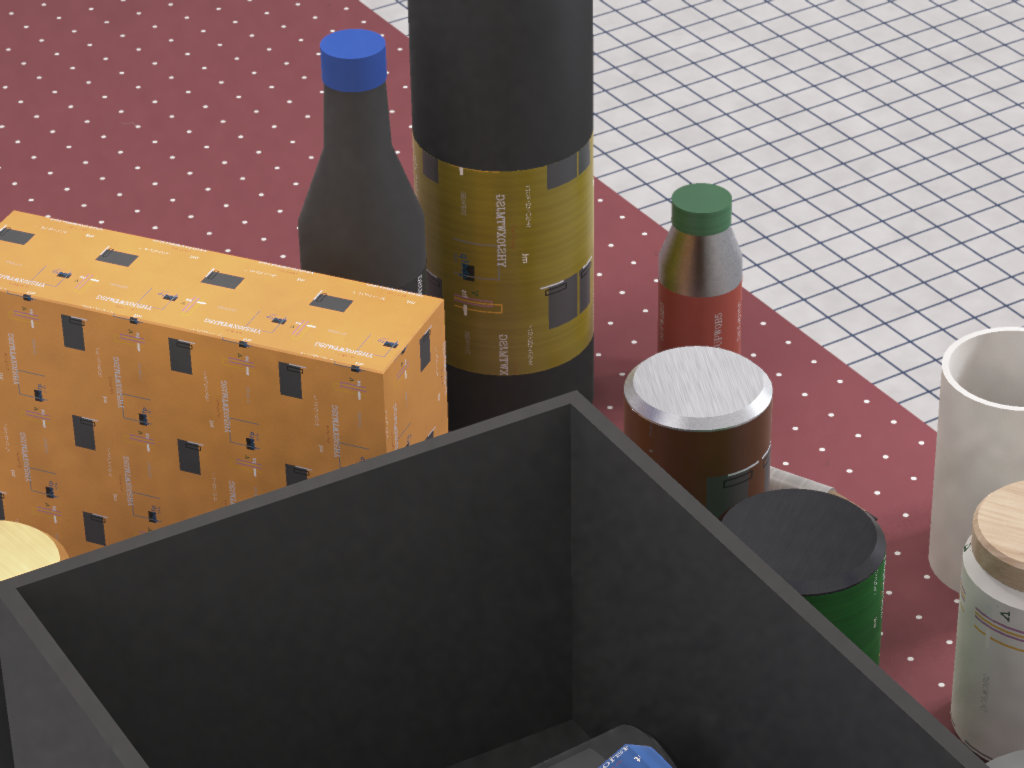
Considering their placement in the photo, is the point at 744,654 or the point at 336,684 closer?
the point at 744,654

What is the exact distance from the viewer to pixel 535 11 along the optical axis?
1.46 m

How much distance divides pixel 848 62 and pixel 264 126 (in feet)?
6.84

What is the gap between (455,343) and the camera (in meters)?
1.56

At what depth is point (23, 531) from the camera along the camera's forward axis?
1335 millimetres

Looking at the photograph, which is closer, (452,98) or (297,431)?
(297,431)

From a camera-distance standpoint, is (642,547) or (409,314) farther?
(409,314)

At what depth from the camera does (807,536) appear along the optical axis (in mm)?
1323

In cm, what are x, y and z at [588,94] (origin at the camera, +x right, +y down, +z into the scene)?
(3.6, -13.8, 150.7)

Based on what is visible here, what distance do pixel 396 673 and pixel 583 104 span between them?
321 millimetres

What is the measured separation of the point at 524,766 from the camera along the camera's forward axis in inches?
53.80

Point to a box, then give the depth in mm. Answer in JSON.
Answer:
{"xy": [191, 378], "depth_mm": 1380}

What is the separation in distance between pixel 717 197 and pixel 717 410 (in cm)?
20.8

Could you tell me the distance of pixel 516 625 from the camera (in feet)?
4.42

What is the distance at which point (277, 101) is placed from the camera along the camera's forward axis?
188.8cm

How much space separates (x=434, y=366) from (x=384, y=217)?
10.7 cm

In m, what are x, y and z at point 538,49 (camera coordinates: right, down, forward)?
(0.012, -0.155, 1.465)

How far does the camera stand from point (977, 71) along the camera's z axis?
12.569ft
